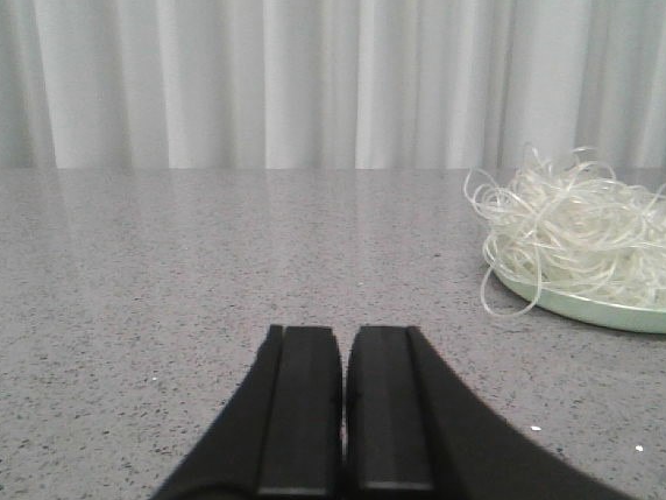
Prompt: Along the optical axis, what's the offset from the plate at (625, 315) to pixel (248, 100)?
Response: approximately 44.1 centimetres

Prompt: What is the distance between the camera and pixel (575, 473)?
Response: approximately 6.7 centimetres

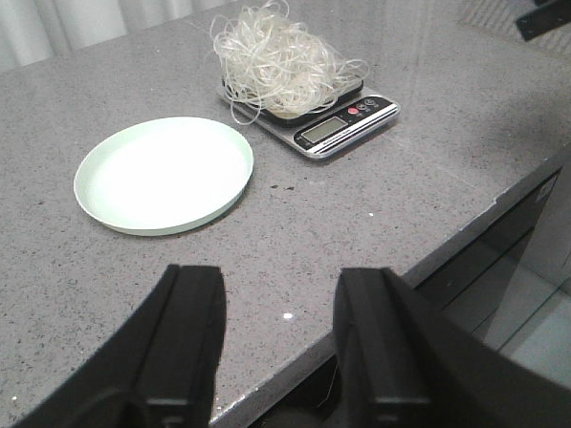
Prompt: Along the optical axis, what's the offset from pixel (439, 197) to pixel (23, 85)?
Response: approximately 19.7 centimetres

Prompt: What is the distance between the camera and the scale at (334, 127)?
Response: approximately 52.6 centimetres

